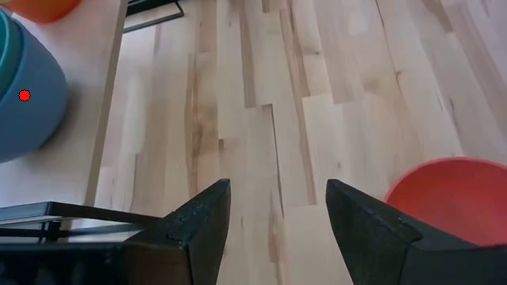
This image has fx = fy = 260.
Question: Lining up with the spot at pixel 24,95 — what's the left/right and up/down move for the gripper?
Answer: Approximately 8.3 in left and 0.8 in up.

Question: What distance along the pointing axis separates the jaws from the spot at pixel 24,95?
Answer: I'd say 4.9 in.

